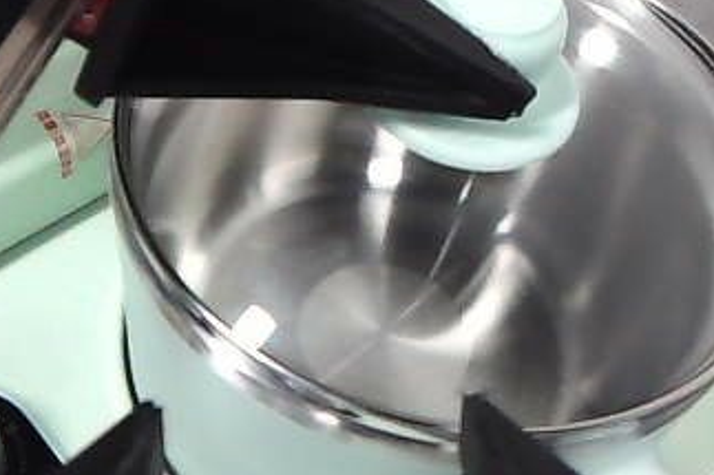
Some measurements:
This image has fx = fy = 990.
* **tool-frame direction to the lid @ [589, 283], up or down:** down
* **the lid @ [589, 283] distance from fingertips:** 180 millimetres
